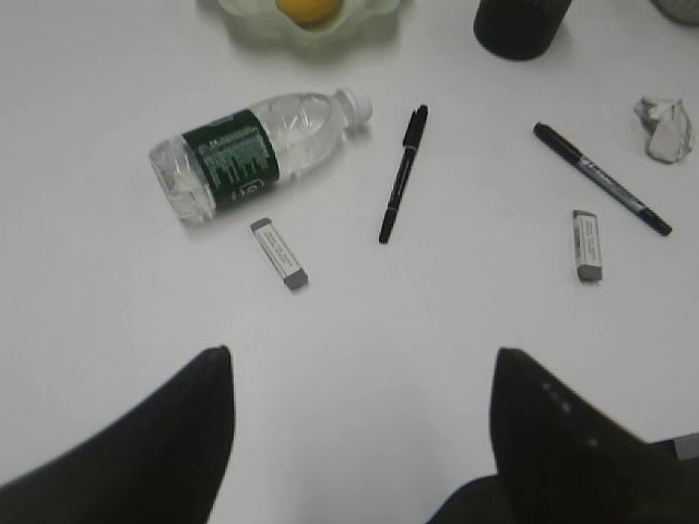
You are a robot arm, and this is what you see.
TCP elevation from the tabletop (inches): 9.6
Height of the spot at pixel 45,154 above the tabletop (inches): 0.0
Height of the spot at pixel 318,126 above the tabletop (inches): 1.7
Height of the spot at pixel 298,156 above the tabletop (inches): 1.2
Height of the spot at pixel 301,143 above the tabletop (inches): 1.6
